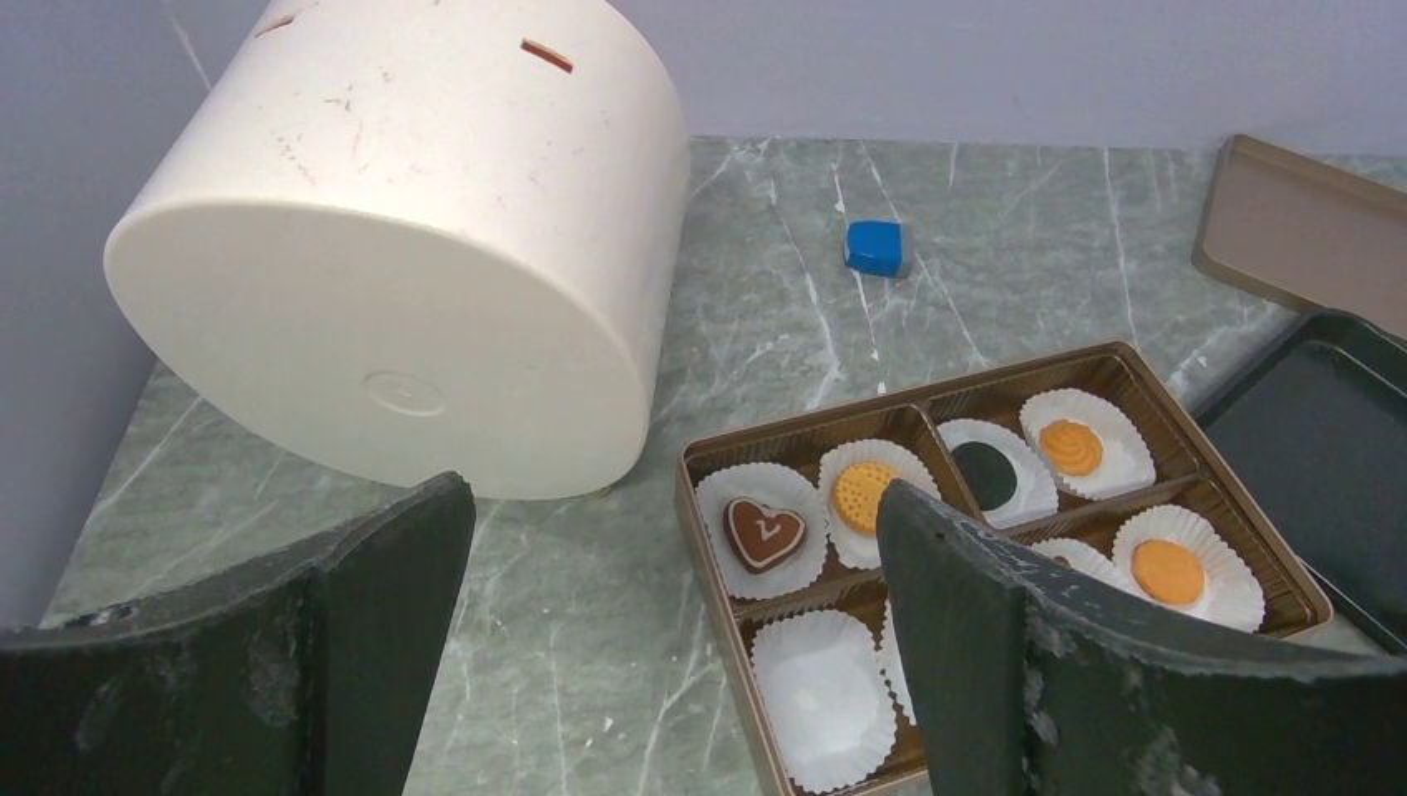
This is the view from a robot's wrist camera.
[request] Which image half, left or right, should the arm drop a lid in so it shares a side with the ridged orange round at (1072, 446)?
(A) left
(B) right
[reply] B
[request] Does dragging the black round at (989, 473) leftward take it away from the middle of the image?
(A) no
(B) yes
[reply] A
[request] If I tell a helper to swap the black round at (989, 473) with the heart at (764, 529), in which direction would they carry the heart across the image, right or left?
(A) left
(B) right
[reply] B
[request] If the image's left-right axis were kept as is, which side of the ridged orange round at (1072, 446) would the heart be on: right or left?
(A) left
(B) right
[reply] A
